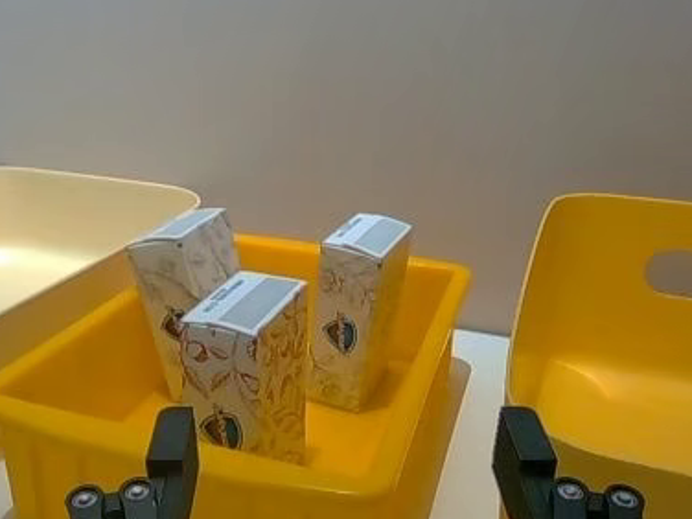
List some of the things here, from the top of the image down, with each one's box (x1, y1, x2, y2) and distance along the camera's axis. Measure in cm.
1. small patterned box: [127, 208, 239, 401], 38.4 cm
2. small patterned box: [309, 213, 410, 410], 37.8 cm
3. small patterned box: [182, 272, 307, 464], 28.6 cm

